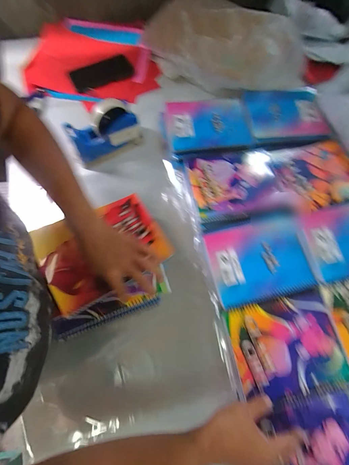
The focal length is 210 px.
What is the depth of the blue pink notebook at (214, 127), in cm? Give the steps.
Edges: (164, 129), (247, 120)
True size ≈ 20.5 cm
Apparent size = √((247 − 164)² + (129 − 120)²) = 83 px
Depth = focal length × true size ÷ apparent size = 210 × 20.5 ÷ 83 = 51.9 cm
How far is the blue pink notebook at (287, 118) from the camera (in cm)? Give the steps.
Edges: (247, 119), (322, 113)
True size ≈ 19.2 cm
Apparent size = √((322 − 247)² + (119 − 113)²) = 75 px
Depth = focal length × true size ÷ apparent size = 210 × 19.2 ÷ 75 = 53.8 cm
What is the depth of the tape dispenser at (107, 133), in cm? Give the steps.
Edges: (74, 147), (136, 115)
True size ≈ 15.5 cm
Apparent size = √((136 − 74)² + (147 − 115)²) = 70 px
Depth = focal length × true size ÷ apparent size = 210 × 15.5 ÷ 70 = 46.5 cm
